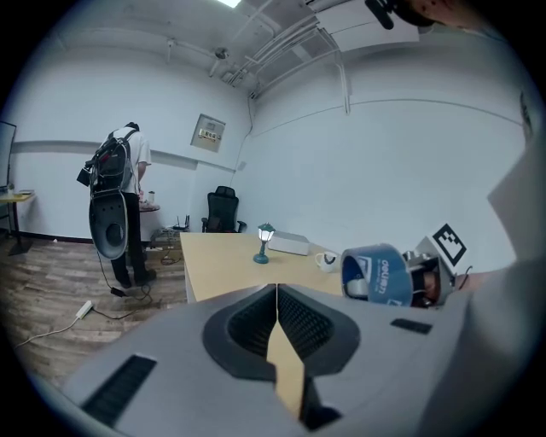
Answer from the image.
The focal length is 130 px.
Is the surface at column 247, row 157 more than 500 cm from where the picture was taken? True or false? False
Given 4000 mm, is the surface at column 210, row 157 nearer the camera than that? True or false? True
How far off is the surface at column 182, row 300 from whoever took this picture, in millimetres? 939 mm
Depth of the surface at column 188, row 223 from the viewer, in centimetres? 179.4 cm
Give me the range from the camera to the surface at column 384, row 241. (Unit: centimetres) 74.0 cm
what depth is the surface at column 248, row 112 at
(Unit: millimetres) 2007 mm
